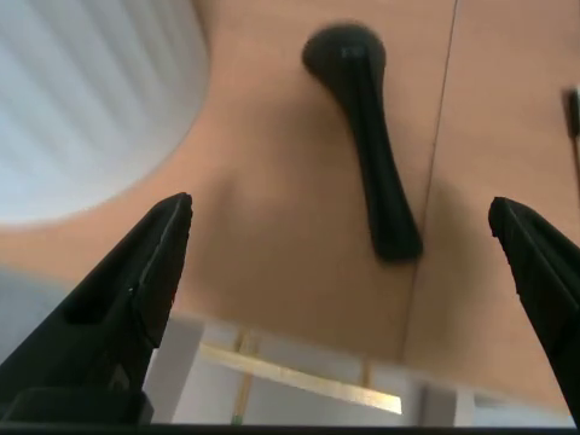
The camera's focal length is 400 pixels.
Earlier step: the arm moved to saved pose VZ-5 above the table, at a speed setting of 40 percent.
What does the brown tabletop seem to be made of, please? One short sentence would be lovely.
The tabletop seems to be made of wood or a wood-look material.
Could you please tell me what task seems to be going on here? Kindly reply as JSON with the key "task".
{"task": "reaching to pick up the black spoon-like utensil"}
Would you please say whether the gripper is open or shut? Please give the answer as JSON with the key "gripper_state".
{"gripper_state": "open"}
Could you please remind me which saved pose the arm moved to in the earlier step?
Pose VZ-5
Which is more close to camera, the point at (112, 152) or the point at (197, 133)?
Looks like the point at (112, 152).
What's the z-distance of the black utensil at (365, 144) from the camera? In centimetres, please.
It's about 18.2 cm away.
